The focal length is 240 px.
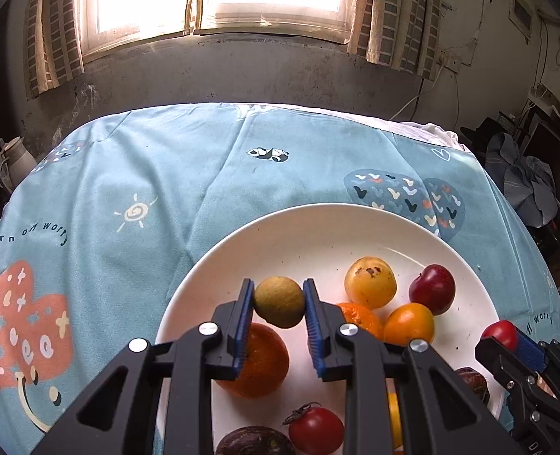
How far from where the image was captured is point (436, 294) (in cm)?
13.8

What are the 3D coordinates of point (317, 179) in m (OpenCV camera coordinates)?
(0.040, -0.051, 0.245)

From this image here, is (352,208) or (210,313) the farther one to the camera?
(352,208)

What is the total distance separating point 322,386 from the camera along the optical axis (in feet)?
0.401

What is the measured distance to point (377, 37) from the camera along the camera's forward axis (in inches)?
18.11

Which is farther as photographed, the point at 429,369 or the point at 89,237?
the point at 89,237

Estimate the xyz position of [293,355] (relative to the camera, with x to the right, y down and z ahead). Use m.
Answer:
(0.009, 0.083, 0.135)

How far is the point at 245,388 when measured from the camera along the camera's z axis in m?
0.098

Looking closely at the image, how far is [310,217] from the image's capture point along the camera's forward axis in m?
0.185

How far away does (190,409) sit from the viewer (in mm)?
43

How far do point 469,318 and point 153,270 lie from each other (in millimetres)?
268

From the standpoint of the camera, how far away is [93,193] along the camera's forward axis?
0.196m

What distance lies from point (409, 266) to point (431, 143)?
0.329 m

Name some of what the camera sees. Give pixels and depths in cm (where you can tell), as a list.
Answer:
- white plate [308, 227]: 18.3 cm
- white kettle [14, 163]
- blue printed tablecloth [132, 197]: 20.4 cm
- yellow-green round fruit [279, 302]: 10.7 cm

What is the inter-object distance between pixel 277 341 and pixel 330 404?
0.060m

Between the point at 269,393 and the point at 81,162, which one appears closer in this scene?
the point at 269,393

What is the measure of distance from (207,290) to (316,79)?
87.3 cm

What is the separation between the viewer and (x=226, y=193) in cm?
22.4
